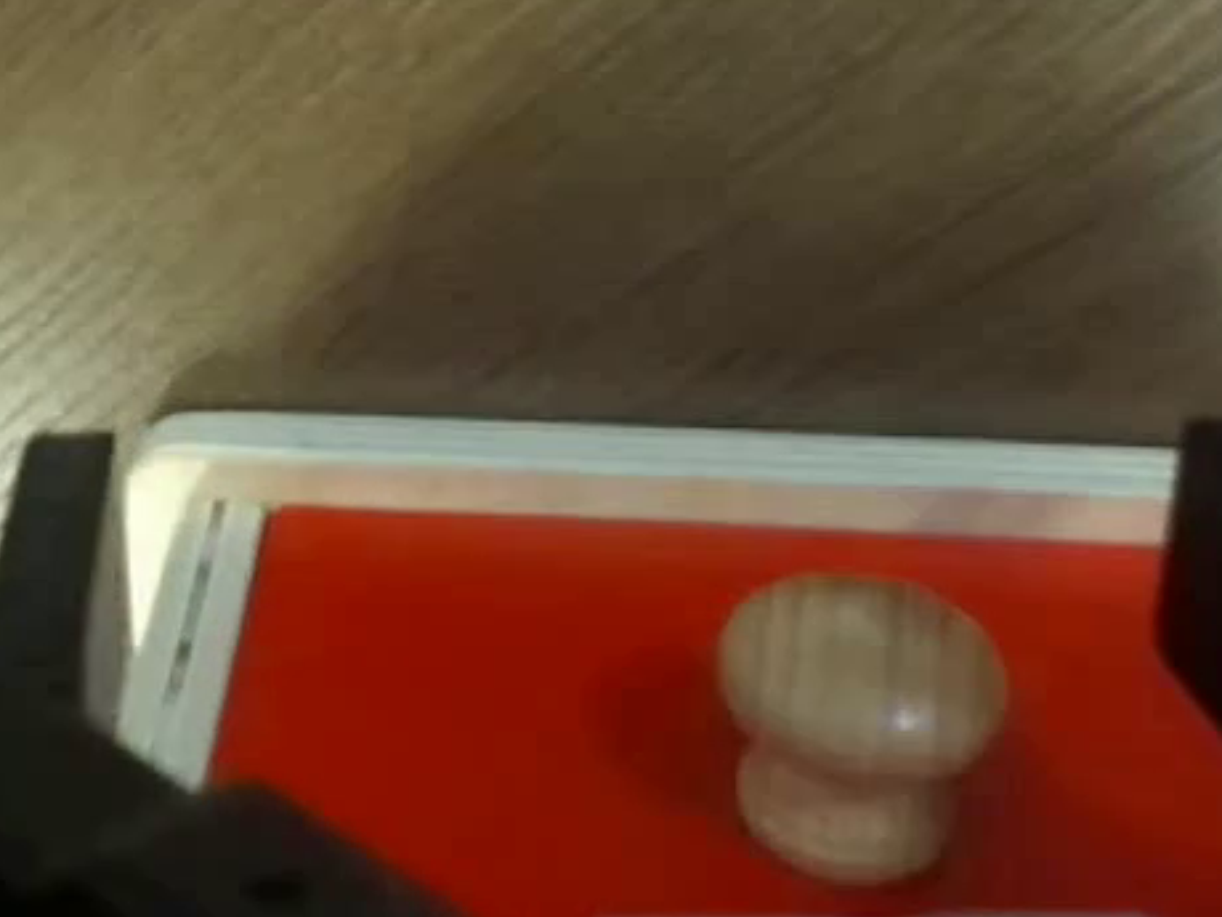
In the real world, how wide is the round wooden knob at column 862, row 665 (inches)? 0.8 inches
